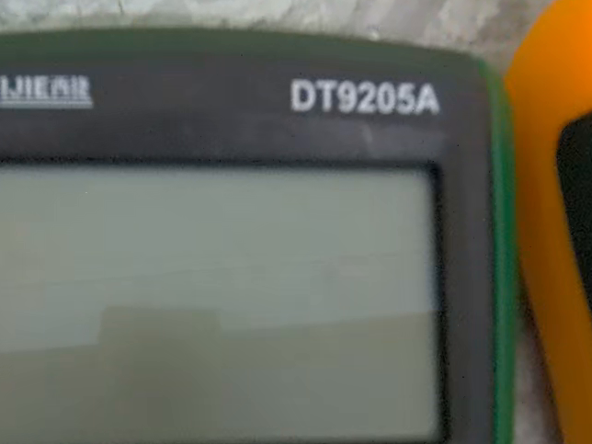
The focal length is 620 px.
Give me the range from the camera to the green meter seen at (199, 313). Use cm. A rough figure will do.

7 cm

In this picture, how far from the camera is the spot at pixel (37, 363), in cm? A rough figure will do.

7 cm

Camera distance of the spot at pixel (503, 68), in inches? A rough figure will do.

5 in

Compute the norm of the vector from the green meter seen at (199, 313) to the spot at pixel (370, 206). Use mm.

24 mm

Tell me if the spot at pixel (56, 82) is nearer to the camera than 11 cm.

Yes

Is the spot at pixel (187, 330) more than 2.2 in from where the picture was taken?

Yes

